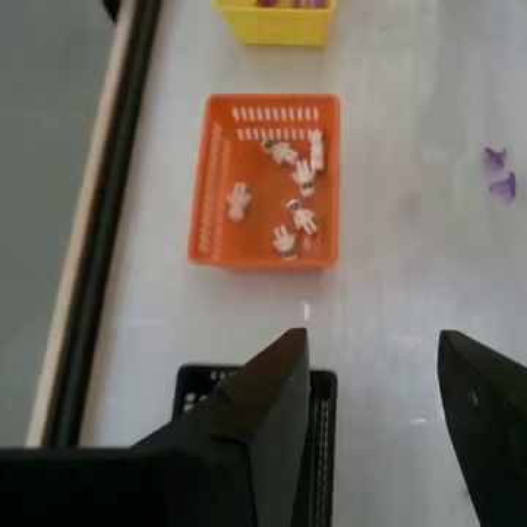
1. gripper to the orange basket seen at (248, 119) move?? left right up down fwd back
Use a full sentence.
Getting the fingertips onto the orange basket seen at (248, 119) requires moving 3.4 inches left, 1.4 inches up and 13.6 inches forward.
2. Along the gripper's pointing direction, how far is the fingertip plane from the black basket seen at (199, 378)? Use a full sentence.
Measured along the approach axis, the fingertips are short of the black basket seen at (199, 378) by 7.7 inches.
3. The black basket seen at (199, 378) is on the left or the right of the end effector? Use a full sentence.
The black basket seen at (199, 378) lies to the gripper's left.
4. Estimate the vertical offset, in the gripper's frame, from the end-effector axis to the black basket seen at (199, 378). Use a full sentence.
In the wrist view, the vertical jog that puts the tool tip in line with the black basket seen at (199, 378) is 5.3 inches down.
